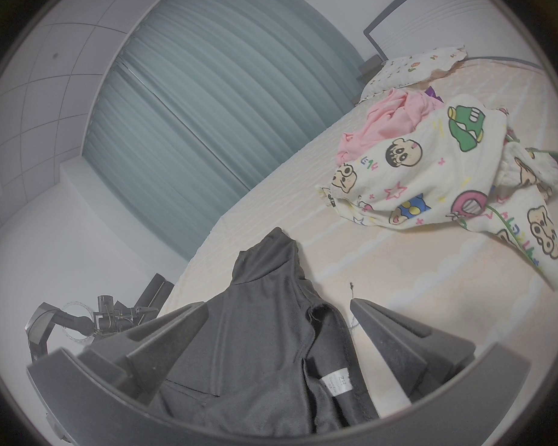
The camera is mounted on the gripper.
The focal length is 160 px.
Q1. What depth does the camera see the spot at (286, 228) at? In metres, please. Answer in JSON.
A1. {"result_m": 0.37}

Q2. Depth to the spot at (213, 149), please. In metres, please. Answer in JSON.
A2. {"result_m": 1.41}

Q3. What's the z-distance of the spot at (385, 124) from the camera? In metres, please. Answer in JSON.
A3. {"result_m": 0.18}

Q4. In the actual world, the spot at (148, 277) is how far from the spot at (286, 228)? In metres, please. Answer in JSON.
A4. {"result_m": 2.37}

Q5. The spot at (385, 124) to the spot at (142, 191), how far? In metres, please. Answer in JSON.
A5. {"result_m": 2.46}

